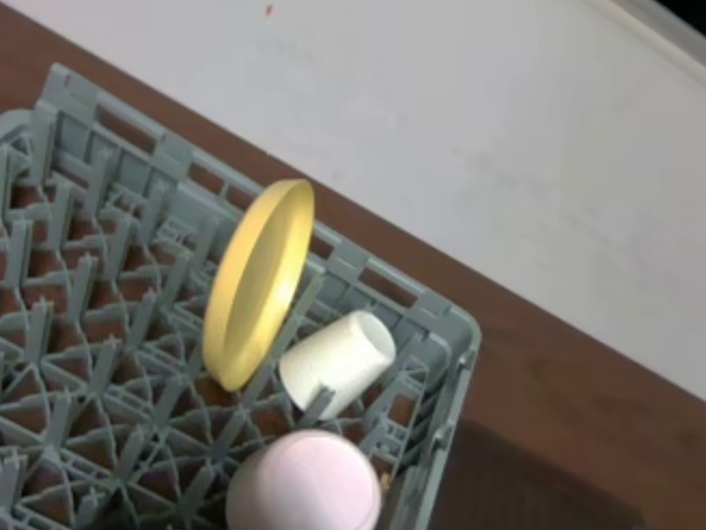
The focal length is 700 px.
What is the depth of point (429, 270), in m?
0.878
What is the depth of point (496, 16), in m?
0.692
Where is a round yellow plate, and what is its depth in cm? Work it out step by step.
Location: (267, 246)
Opposite edges: (222, 384), (289, 181)
Apparent size = sqrt((289 - 222)^2 + (384 - 181)^2) = 214 px
True size: about 16.9 cm
Depth = focal length * true size / apparent size = 700 * 16.9 / 214 = 55.3 cm
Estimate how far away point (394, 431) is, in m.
0.672
